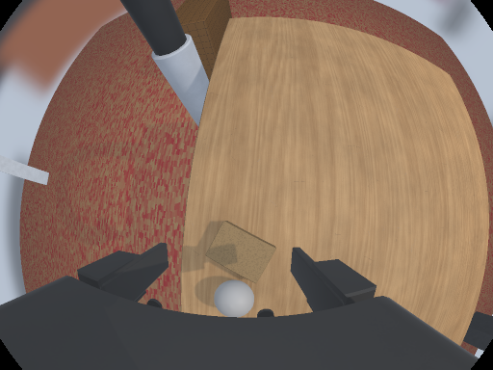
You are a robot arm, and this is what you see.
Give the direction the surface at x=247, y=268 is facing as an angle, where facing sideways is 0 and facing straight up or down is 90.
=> 90°
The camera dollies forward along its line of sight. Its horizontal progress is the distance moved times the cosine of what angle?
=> 77°
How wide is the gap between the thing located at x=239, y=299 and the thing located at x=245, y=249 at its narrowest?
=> 6 millimeters
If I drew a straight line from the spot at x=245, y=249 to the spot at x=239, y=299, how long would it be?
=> 52 millimeters
